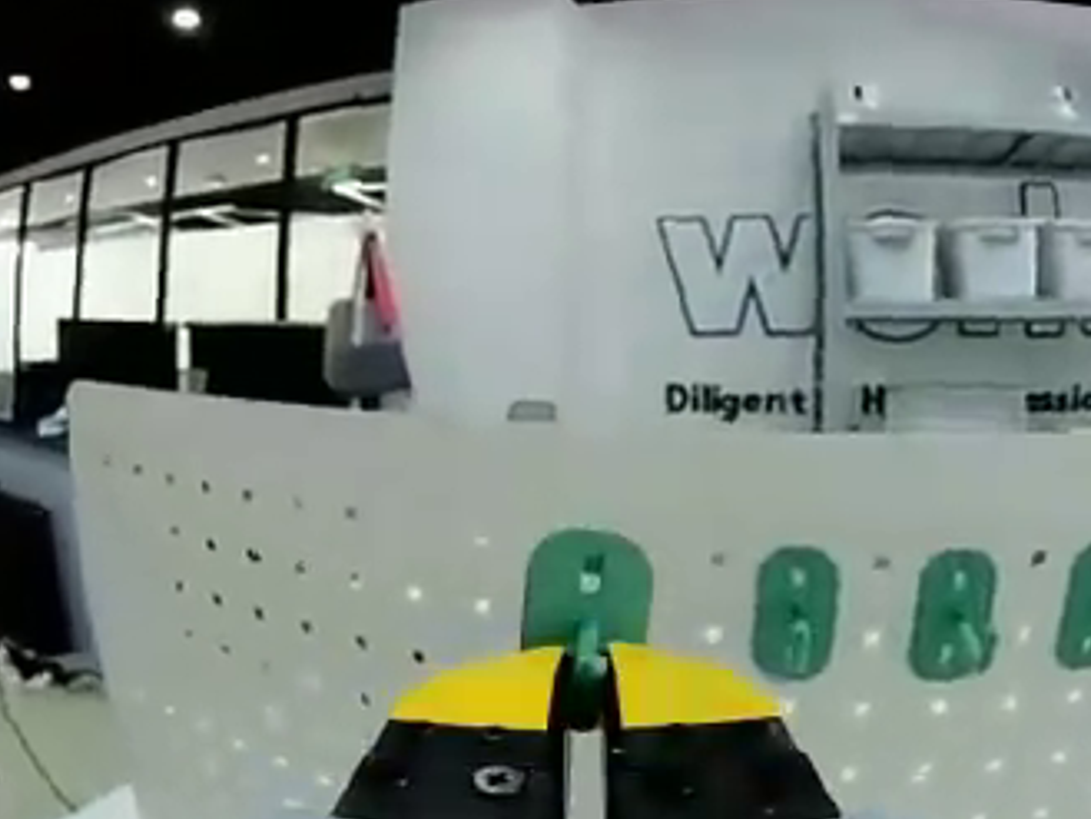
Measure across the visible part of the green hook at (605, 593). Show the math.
Actual size ≈ 2.4 cm
Opposite edges: (525, 593), (651, 593)
Size in pixels = 651 - 525 = 126 px
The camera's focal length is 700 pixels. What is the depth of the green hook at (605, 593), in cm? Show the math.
Depth = focal length * actual size / size in pixels = 700 * 2.4 / 126 = 13.3 cm
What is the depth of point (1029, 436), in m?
0.18
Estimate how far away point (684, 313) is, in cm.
263.4
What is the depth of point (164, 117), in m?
4.00
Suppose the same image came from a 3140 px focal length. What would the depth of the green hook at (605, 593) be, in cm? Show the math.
Depth = focal length * actual size / size in pixels = 3140 * 2.4 / 126 = 59.8 cm
